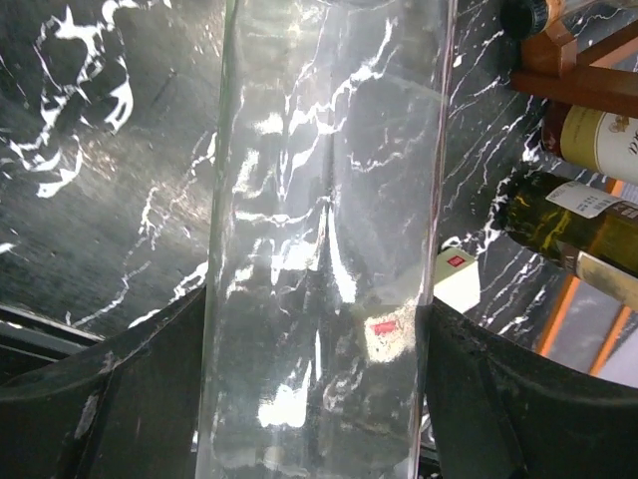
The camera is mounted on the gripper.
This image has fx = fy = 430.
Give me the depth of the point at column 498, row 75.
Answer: Approximately 34 centimetres
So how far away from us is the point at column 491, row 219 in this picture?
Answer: Approximately 42 centimetres
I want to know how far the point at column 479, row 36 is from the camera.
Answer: Approximately 31 centimetres
